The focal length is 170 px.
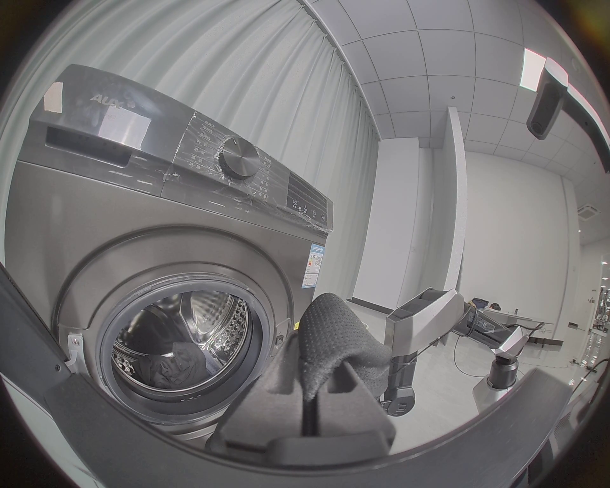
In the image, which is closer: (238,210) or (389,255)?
(238,210)

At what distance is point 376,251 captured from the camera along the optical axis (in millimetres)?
2460

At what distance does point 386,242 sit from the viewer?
2.411 m

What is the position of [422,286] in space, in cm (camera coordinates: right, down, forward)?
(180.1, 66.1, 216.6)

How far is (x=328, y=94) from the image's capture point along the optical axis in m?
1.239

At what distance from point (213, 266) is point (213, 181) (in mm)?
121

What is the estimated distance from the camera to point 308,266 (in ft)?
1.290

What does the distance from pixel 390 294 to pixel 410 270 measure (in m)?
0.497

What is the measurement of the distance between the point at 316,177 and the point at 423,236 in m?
2.053

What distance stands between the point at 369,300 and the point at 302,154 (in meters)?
2.262

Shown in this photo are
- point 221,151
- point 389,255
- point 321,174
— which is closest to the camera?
point 221,151

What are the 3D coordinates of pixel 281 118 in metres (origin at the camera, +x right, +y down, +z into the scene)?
(-0.153, -0.794, 0.890)

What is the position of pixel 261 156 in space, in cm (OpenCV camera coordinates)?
(-7.1, -14.2, 24.6)

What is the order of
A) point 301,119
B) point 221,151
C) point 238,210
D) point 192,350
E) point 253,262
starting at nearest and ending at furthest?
point 221,151, point 238,210, point 253,262, point 192,350, point 301,119

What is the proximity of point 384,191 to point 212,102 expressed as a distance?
263.3 cm

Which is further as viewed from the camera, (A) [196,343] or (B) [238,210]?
(A) [196,343]

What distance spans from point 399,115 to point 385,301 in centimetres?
296.2

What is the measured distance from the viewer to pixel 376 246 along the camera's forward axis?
248.1 centimetres

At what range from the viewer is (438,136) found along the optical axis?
6.781 ft

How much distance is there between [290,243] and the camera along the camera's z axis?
1.082ft

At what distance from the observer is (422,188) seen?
2320 millimetres

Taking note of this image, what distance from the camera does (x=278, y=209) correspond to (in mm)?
278

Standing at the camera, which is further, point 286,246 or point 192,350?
point 192,350
